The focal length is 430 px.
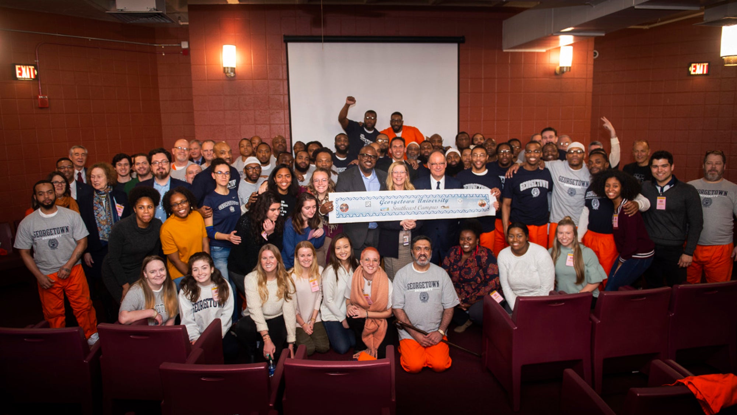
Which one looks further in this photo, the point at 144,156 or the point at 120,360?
the point at 144,156

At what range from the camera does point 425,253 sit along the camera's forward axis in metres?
3.68

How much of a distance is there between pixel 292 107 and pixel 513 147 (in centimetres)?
387

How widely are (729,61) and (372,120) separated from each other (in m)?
5.43

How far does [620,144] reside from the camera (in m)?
9.13

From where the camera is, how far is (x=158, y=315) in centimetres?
341

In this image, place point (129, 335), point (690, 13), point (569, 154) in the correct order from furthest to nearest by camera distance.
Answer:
1. point (690, 13)
2. point (569, 154)
3. point (129, 335)

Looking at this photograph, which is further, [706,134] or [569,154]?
[706,134]

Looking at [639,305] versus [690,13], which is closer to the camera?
[639,305]

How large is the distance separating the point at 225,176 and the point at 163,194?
0.84 meters

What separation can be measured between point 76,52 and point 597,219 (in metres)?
8.58

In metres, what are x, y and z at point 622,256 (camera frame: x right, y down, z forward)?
(2.40, 0.46, 4.08)

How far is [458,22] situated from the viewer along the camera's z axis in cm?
796

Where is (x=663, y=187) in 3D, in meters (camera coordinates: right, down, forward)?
(2.90, -0.20, 4.25)

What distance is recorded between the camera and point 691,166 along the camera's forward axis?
845 cm

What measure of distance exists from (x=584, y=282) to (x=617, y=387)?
93 cm

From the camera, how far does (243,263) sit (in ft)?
13.1

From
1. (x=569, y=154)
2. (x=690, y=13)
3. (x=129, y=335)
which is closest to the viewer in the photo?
(x=129, y=335)

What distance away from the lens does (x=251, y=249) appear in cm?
399

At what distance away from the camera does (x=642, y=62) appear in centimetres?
874

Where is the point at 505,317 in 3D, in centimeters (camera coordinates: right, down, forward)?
(99, 79, 312)

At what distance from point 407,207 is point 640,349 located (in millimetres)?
2257

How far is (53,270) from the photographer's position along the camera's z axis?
159 inches
